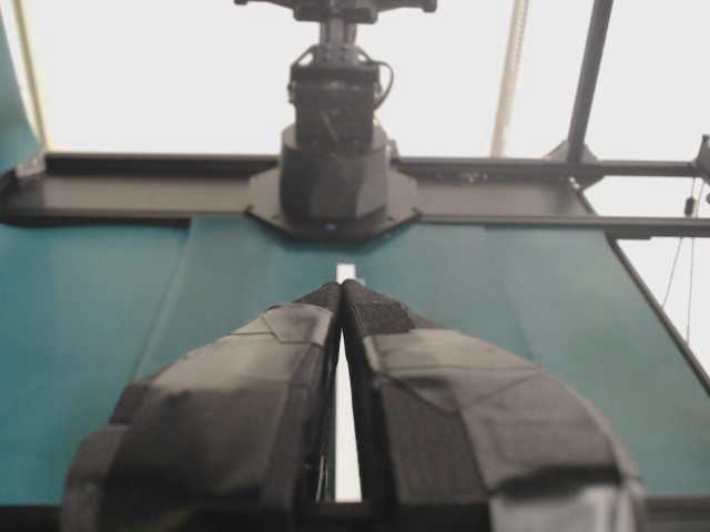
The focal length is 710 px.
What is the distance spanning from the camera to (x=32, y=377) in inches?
22.72

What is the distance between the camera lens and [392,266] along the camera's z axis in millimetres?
735

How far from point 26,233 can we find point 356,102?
0.40 metres

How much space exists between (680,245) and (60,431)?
0.68 m

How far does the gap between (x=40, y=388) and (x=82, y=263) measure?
202 mm

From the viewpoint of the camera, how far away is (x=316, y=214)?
0.79m

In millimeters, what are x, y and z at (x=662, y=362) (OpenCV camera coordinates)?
(274, 87, 602)

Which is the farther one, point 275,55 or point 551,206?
point 275,55

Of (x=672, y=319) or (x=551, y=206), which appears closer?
(x=672, y=319)

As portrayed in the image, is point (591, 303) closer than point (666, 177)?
Yes

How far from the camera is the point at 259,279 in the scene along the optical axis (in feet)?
2.32

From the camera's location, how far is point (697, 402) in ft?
1.83

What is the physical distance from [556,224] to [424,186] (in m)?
0.18

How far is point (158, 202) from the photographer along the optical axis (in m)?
0.87

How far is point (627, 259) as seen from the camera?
2.447 ft

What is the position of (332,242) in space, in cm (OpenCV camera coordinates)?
(-1.1, -2.1, 77.5)

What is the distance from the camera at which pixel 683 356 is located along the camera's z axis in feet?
2.00

